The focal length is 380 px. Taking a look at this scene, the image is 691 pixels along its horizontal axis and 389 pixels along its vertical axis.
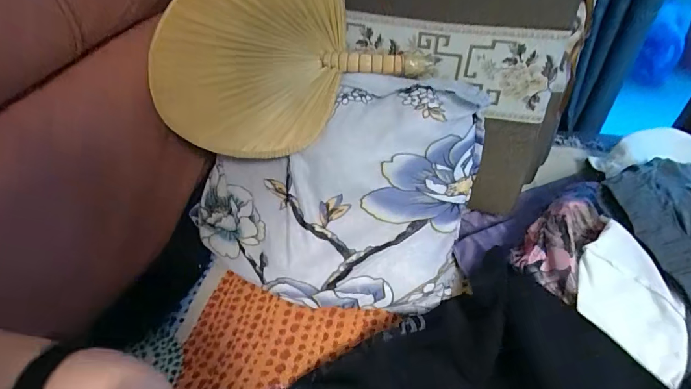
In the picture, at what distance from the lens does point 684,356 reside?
373mm

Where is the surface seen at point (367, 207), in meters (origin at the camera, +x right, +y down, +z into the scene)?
(0.029, 0.017, 0.489)

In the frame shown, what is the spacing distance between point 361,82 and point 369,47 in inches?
3.58

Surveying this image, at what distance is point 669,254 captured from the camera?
41.6 centimetres

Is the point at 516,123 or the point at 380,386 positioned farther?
the point at 516,123

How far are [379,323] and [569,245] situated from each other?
0.827 feet

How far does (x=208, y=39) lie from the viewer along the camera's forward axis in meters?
0.549

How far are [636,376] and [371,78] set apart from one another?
1.450ft

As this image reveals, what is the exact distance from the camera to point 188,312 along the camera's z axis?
20.95 inches

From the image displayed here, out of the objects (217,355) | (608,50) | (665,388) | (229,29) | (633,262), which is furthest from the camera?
(608,50)

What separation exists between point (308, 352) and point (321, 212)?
0.176 meters

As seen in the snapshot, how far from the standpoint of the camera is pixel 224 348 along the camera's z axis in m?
0.491

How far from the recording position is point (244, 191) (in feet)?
1.765

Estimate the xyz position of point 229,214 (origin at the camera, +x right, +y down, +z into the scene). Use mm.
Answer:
(-162, 28, 536)

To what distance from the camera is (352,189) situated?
0.483m

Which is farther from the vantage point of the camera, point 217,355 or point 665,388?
point 217,355

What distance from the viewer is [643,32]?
0.660 meters

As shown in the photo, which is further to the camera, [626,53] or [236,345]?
[626,53]

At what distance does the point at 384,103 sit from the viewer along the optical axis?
1.584ft

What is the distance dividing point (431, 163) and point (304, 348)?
28.2 centimetres

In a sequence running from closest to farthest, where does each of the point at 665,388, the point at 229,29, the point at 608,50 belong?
the point at 665,388 < the point at 229,29 < the point at 608,50

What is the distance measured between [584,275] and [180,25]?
2.060 ft

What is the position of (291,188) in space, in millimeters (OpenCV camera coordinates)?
(-71, -8, 505)
